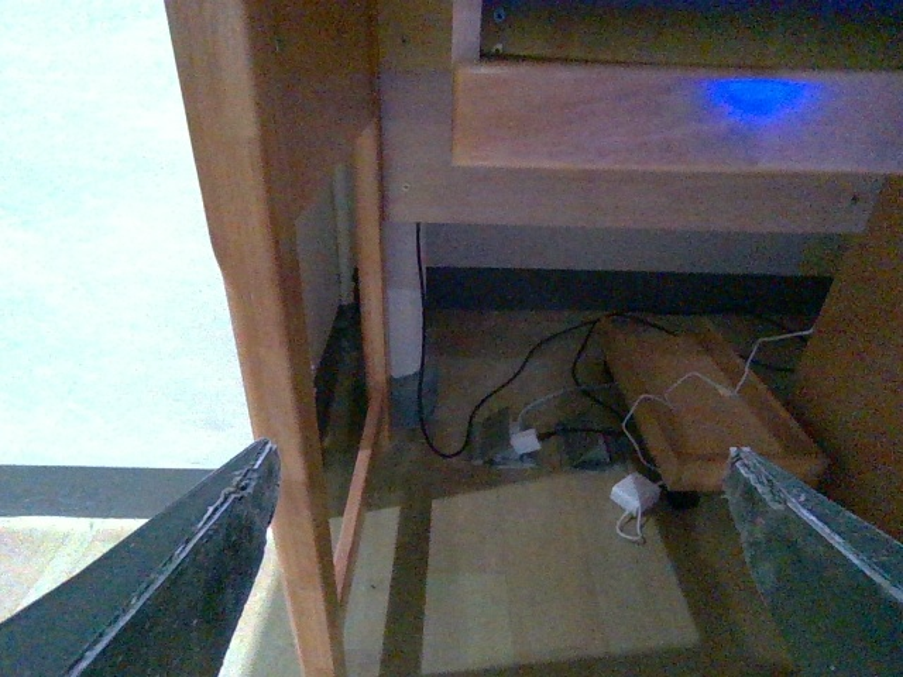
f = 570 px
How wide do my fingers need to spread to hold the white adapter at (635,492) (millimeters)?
It measures about 64 millimeters.
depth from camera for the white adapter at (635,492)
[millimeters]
965 millimeters or so.
